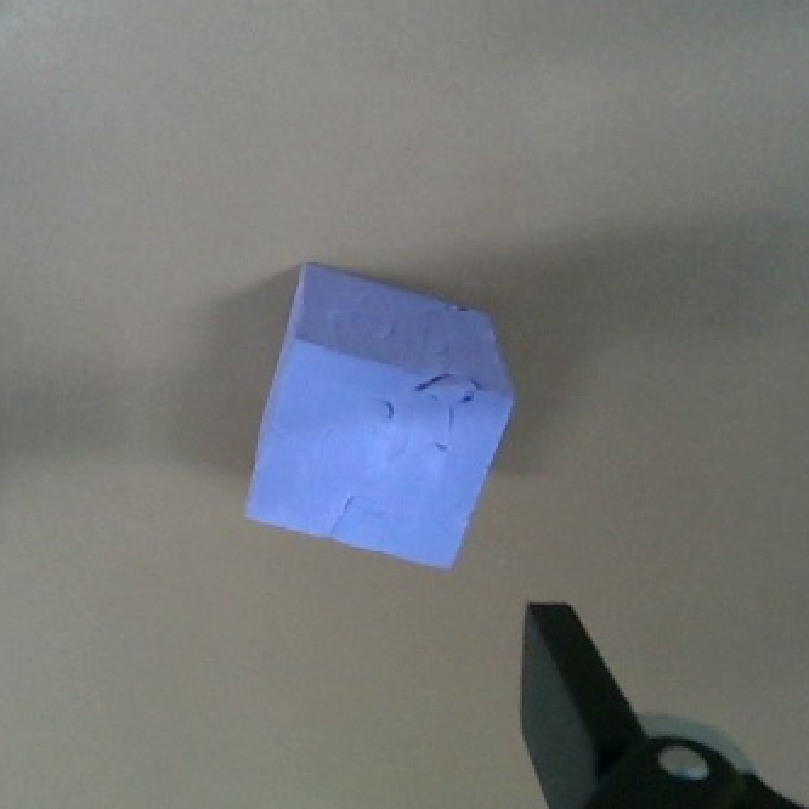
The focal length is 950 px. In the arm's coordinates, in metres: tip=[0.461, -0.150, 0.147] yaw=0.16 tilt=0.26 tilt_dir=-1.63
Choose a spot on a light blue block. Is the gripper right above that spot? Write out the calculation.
Light blue block: at (392, 394)
Spot straight below the gripper: (286, 407)
Offset right in the picture ≈ 0.028 m
Offset up in the picture ≈ 0.004 m
Picture right, in the arm's axes = (cos(yaw), sin(yaw)) = (cos(0.16), sin(0.16)) = (0.987, 0.159)
Picture up, in the arm's axes = (-sin(yaw), cos(yaw)) = (-0.159, 0.987)
Move = offset right × picture right + offset up × picture up = 0.028 × (0.987, 0.159) + 0.004 × (-0.159, 0.987) = (0.027, 0.008) m
Goal = tip + move = (0.461, -0.150) + (0.027, 0.008) = (0.488, -0.142) m
Length of the move = √(0.027² + 0.008²) = 0.028 m
Lined up (within 0.02 m)? 0.028 ≥ 0.02, so no
